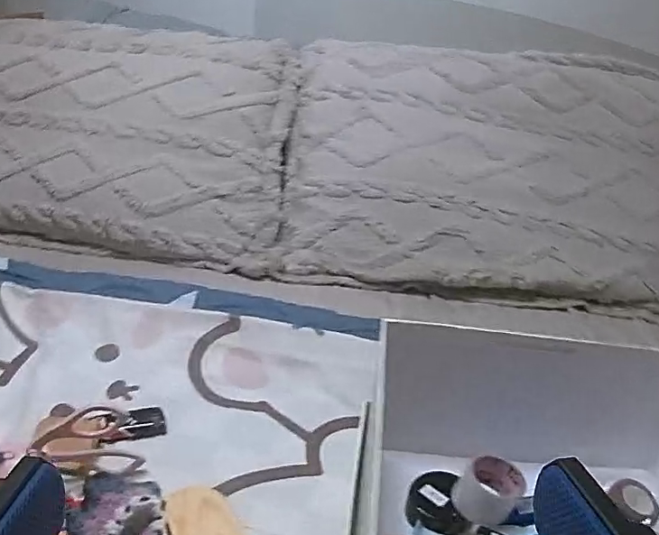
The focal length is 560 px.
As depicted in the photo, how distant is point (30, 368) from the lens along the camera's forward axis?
454 mm

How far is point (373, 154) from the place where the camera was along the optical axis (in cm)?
76.5

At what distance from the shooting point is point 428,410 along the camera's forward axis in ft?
1.319

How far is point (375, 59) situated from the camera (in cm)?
80.7

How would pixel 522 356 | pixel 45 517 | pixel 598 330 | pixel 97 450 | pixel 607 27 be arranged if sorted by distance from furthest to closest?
pixel 607 27
pixel 598 330
pixel 522 356
pixel 97 450
pixel 45 517

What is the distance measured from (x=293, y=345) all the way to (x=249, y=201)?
1.022 feet

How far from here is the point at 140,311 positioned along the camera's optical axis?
51.8 centimetres

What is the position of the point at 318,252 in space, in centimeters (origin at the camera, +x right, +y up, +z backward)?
(-1.5, 2.0, -74.0)

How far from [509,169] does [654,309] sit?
0.967 ft

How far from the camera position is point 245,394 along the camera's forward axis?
0.459 meters

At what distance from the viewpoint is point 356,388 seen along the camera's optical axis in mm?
473

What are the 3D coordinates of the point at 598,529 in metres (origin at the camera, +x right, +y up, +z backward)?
(0.047, -0.044, -0.080)

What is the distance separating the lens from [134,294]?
57.4cm

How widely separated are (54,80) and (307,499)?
0.704m

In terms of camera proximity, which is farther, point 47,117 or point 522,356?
point 47,117

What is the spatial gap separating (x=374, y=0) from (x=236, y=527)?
1.092 meters

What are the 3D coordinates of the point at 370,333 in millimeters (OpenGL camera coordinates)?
(39, -62, -521)

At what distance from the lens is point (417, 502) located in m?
0.348

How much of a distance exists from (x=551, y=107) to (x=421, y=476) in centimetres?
61.0

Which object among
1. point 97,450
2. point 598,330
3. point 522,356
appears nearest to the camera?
point 97,450

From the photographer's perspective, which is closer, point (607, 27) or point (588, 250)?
point (588, 250)

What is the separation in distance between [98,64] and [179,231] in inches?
12.00

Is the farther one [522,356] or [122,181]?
[122,181]
